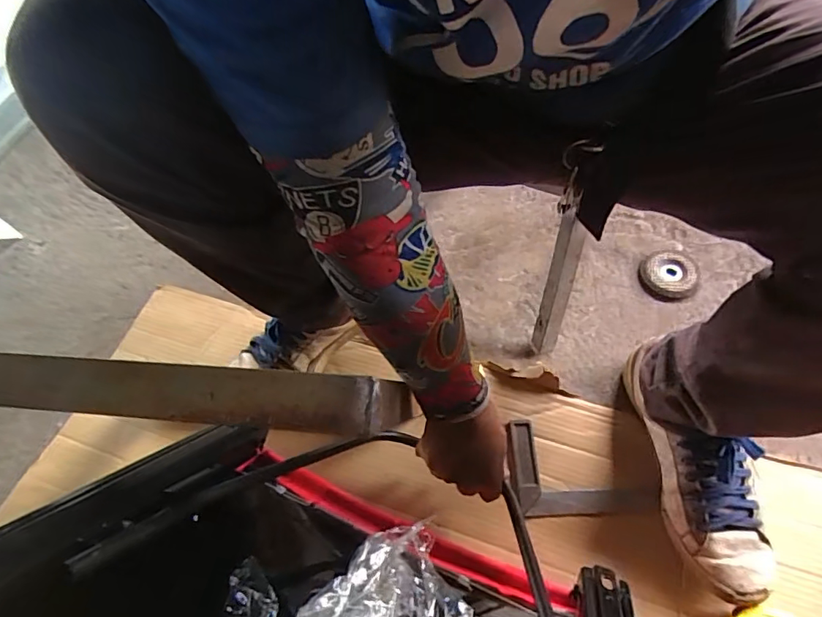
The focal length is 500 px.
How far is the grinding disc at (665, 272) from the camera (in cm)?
73.8
